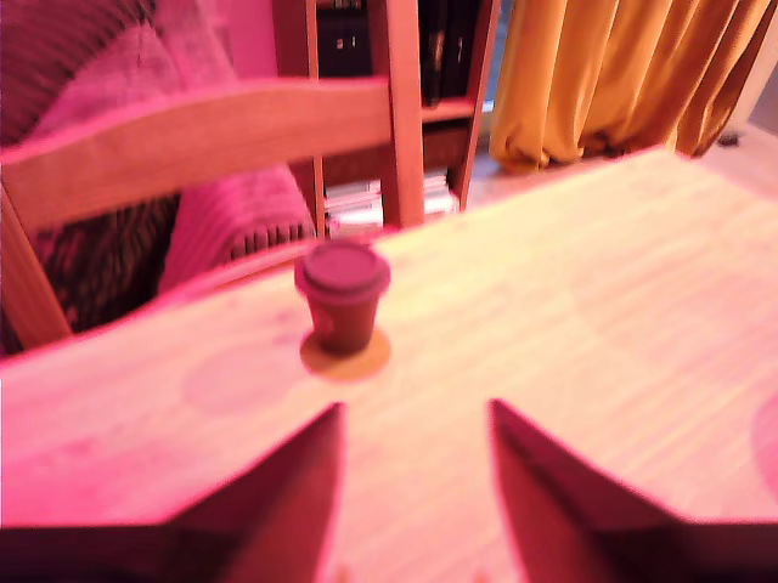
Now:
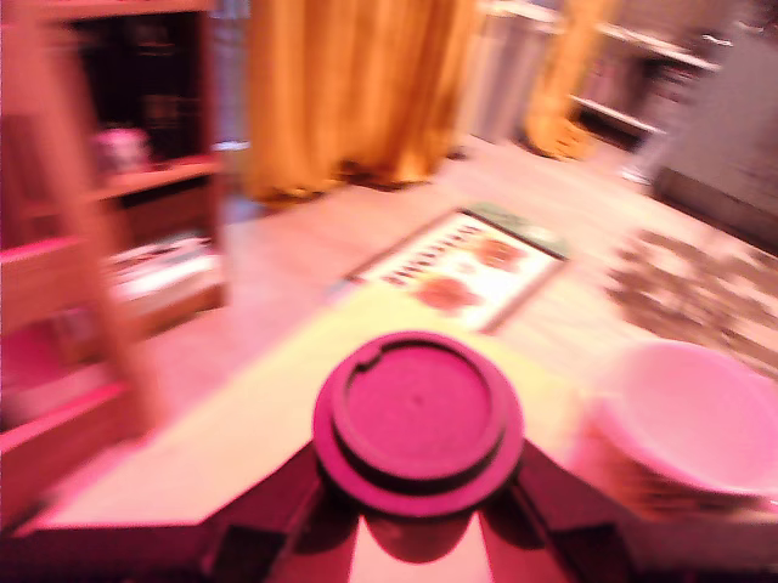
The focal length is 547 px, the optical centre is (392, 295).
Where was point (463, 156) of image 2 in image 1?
[738, 142]
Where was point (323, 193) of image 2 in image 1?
[567, 163]
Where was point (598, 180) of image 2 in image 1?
out of view
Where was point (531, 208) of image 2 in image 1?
out of view
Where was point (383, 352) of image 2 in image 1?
moved
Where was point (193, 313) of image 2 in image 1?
hidden
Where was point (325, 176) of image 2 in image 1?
[573, 144]
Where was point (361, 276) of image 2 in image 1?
hidden
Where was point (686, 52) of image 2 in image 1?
out of view
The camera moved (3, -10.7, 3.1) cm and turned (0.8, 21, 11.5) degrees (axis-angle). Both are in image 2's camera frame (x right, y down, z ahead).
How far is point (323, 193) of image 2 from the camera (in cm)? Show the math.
In image 1: (567, 163)
Lens distortion: small
Without the rotation = (567, 163) rotated by (-0.8, -21, -11.5) degrees = (334, 165)
Shift in y = 165 − 193 = -28 px
Pixels from centre = 165 − 295 = -130 px
Depth = (focal length × move down − pixels from centre × move ahead) ÷ shift = (547 × (-10.7) − (-130) × 3.1) ÷ (-28) = (-5852.9 − (-403)) ÷ (-28) = -5449.9 ÷ (-28) = 194.6 cm
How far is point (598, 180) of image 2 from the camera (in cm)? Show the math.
In image 1: out of view, so can't triangulate
Depth ≈ 232.8 cm
